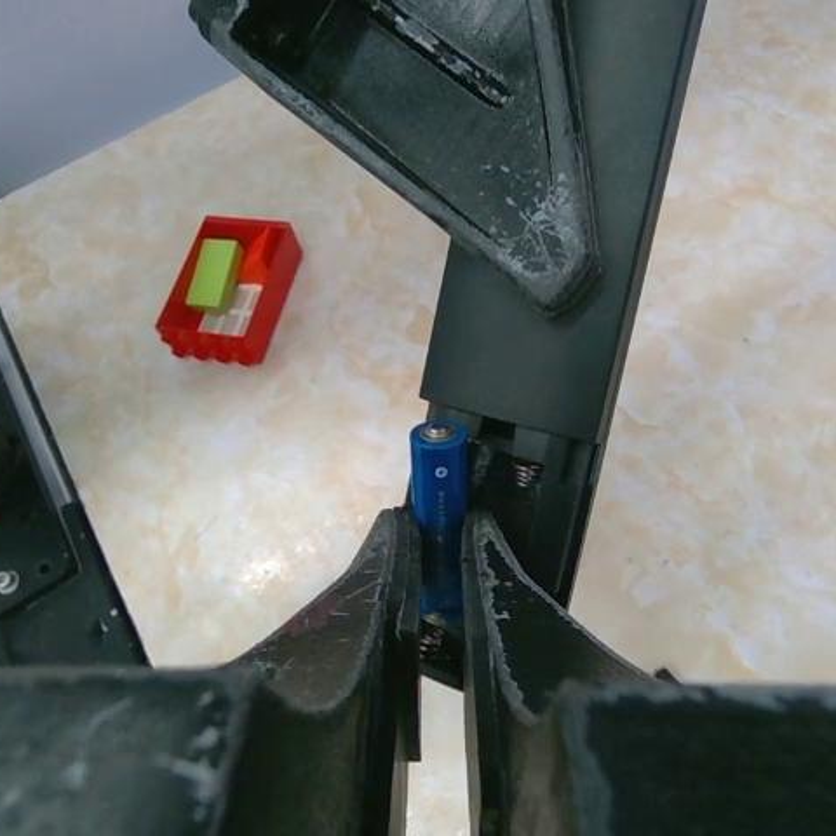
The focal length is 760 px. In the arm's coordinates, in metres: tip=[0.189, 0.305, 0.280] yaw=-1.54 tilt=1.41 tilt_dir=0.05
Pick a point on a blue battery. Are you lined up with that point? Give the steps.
Blue battery: pixel (438, 439)
Going straight down, the gripper lands at: (441, 527)
Offset right in the image ≈ 0.002 m
Offset up in the image ≈ 0.009 m
Image right, in the arm's axes = (cos(yaw), sin(yaw)) = (cos(-1.54), sin(-1.54)) = (0.031, -1.000)
Image up, in the arm's axes = (-sin(yaw), cos(yaw)) = (1.000, 0.031)
Move = offset right × image right + offset up × image up = 0.002 × (0.031, -1.000) + 0.009 × (1.000, 0.031) = (0.009, -0.002) m
Target = tip + move = (0.189, 0.305) + (0.009, -0.002) = (0.198, 0.303) m
Distance to move = √(0.009² + (-0.002)²) = 0.009 m
Lined up (within 0.02 m)? 0.009 < 0.02, so yes
